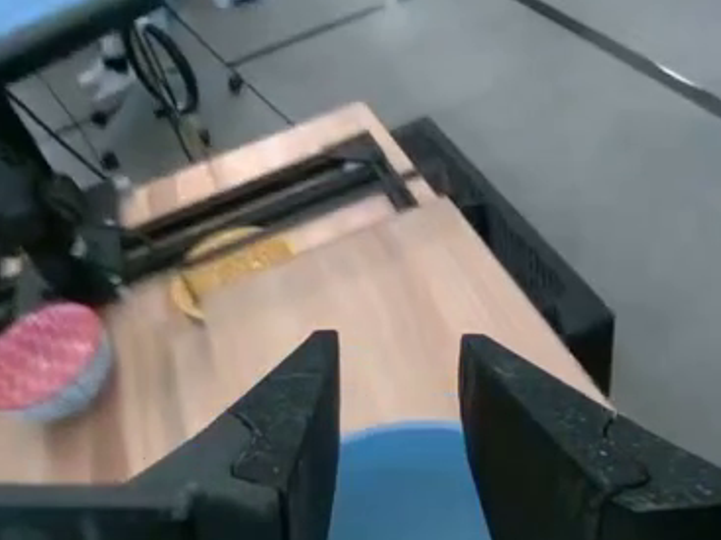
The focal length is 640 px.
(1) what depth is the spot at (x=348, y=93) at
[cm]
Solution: 246
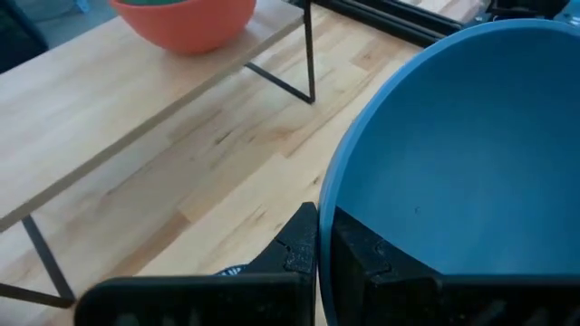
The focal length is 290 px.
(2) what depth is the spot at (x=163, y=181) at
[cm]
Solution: 42
